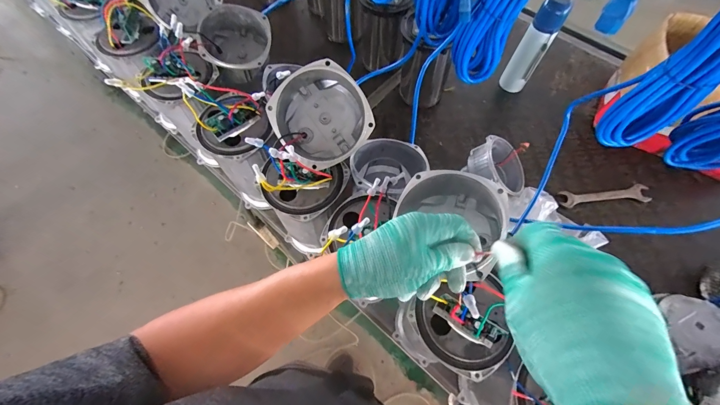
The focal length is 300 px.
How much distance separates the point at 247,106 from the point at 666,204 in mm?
934

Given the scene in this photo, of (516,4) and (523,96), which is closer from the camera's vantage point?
(516,4)

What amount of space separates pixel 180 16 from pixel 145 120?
4.540ft

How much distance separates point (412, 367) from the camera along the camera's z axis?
1.288 m

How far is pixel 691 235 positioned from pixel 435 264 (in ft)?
2.620

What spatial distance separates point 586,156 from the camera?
79.4cm

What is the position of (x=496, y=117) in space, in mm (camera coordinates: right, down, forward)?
(376, -233, 838)

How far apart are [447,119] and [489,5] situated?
445 millimetres

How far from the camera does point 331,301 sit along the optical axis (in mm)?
308

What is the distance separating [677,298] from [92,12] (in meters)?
1.350

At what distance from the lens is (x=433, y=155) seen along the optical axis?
782 mm

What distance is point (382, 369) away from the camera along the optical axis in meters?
1.295

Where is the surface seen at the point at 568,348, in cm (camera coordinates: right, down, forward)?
(12.0, 8.4, 17.6)

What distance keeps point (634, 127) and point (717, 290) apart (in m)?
0.483

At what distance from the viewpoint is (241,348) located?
0.311 metres

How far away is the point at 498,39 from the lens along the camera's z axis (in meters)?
0.445

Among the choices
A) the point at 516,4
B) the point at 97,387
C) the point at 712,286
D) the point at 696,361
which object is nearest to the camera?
the point at 97,387

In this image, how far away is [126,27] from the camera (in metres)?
0.594

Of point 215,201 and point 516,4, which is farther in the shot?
point 215,201

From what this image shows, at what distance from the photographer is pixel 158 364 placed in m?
0.297

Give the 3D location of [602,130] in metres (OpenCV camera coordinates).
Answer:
(0.334, -0.099, 0.419)

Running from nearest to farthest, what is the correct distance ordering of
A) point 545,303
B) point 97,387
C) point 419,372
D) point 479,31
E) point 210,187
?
point 545,303 < point 97,387 < point 479,31 < point 419,372 < point 210,187

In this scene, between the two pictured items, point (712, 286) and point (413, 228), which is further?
point (712, 286)
